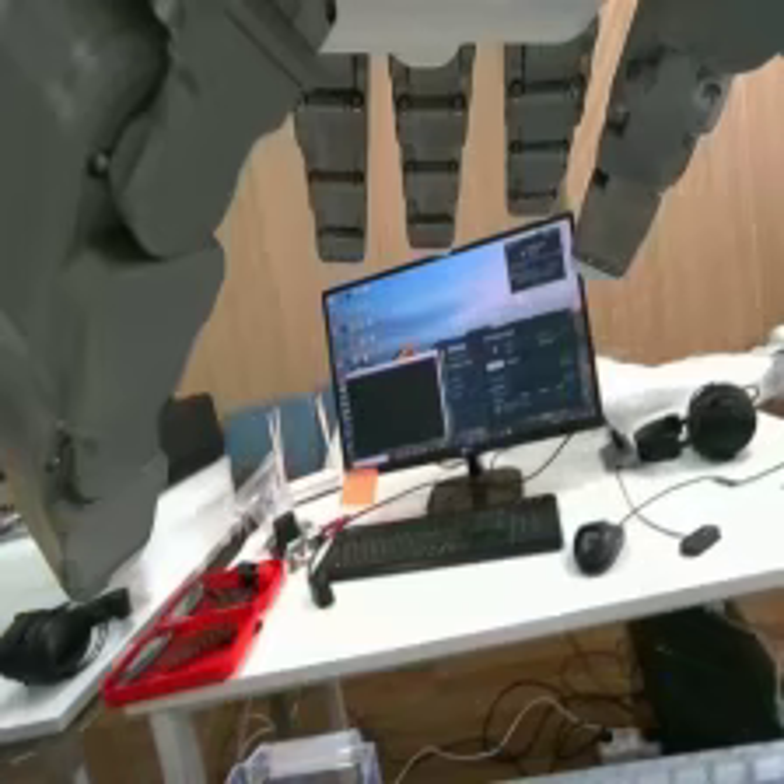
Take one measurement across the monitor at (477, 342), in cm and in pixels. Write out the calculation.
True span ≈ 53.4 cm
Edge pixels: (334, 370), (585, 322)
Apparent span = √((585 - 334)² + (370 - 322)²) = 256 px
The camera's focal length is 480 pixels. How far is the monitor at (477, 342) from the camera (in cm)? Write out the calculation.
Depth = focal length · true span / apparent span = 480 · 53.4 / 256 = 100.1 cm
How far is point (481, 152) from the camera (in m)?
2.632
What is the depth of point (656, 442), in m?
0.923
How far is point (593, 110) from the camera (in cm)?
235.3
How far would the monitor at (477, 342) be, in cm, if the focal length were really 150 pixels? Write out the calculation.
Depth = focal length · true span / apparent span = 150 · 53.4 / 256 = 31.3 cm
